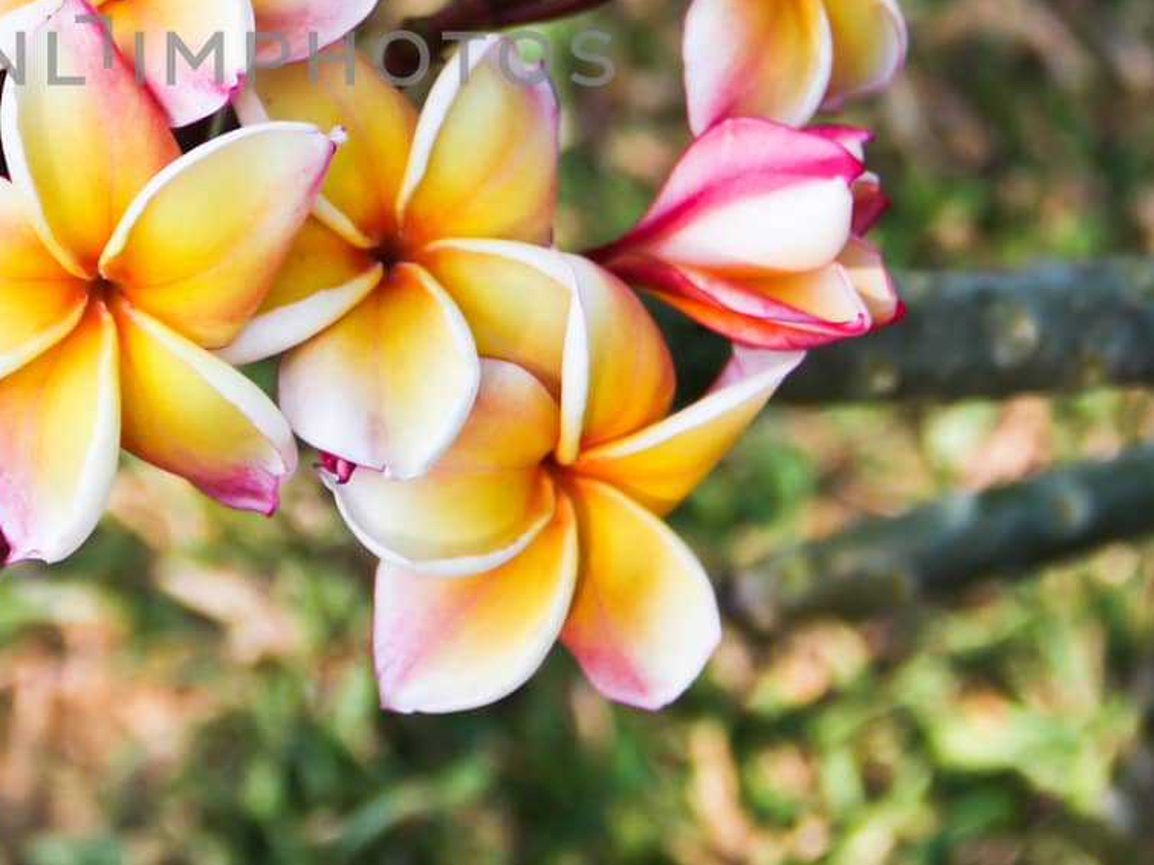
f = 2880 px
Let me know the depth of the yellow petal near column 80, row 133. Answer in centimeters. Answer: Around 44.0cm.
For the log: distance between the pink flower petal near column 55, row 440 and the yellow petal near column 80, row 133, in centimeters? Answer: Around 4.8cm.
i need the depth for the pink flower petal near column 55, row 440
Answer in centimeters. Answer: Around 44.6cm.
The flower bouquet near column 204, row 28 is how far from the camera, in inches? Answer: Around 17.3in.
